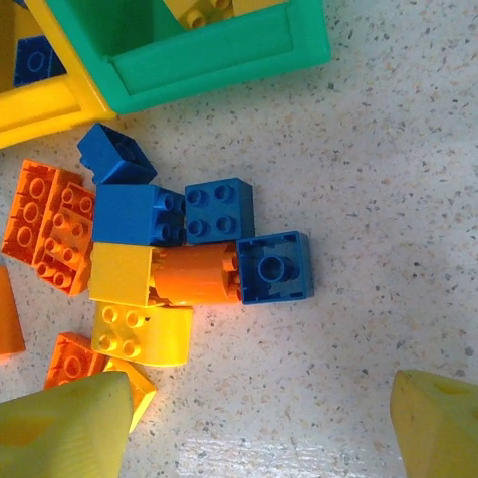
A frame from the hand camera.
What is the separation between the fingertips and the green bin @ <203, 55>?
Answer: 15.8 centimetres
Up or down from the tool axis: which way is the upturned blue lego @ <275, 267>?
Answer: Down
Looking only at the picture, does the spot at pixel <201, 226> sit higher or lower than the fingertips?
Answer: Higher
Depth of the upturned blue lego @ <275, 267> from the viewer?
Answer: 18.9 centimetres
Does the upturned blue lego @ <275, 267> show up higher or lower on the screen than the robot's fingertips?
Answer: Higher
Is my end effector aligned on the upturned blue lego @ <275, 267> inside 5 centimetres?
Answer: Yes
